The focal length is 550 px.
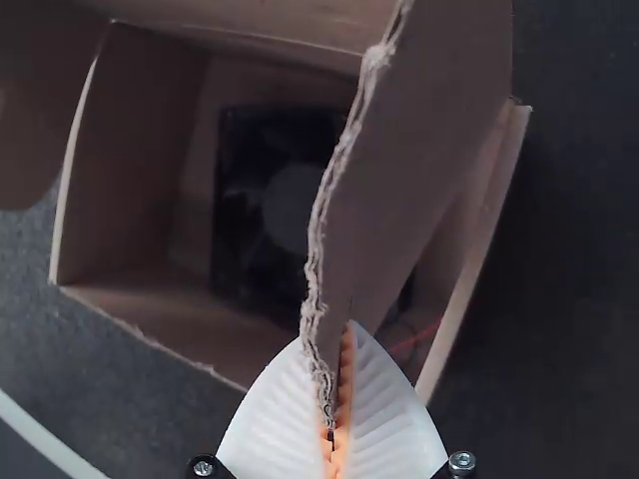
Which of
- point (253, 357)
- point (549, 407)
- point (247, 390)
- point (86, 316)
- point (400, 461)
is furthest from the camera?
point (86, 316)

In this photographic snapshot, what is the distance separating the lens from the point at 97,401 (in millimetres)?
354

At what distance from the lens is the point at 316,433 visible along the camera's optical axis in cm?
11.0

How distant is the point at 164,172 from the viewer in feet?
0.915

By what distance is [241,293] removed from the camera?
0.263 meters

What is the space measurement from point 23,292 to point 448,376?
31.7 cm

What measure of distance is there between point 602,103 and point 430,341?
144 millimetres

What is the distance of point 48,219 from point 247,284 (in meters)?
0.183

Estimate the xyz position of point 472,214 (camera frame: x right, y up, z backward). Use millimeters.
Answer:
(67, 17, -245)

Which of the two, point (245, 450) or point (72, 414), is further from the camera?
point (72, 414)

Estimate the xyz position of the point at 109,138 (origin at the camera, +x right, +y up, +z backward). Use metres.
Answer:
(-0.099, 0.052, -0.228)

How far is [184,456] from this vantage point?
0.331 metres

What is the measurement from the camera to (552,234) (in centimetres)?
23.5

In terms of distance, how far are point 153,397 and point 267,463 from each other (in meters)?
0.254

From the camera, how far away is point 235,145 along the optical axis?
0.808 feet

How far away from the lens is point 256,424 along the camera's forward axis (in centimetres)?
11.2

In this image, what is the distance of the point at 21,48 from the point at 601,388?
0.299m

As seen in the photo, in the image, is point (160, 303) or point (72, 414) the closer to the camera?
point (160, 303)

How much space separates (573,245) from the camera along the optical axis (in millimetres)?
232

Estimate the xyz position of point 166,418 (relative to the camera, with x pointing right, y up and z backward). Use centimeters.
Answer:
(-10.5, -10.9, -33.0)

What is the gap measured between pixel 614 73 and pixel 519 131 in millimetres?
110

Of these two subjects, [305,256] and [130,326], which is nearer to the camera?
[130,326]

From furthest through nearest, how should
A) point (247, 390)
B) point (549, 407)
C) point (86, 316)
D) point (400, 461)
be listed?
point (86, 316)
point (549, 407)
point (247, 390)
point (400, 461)
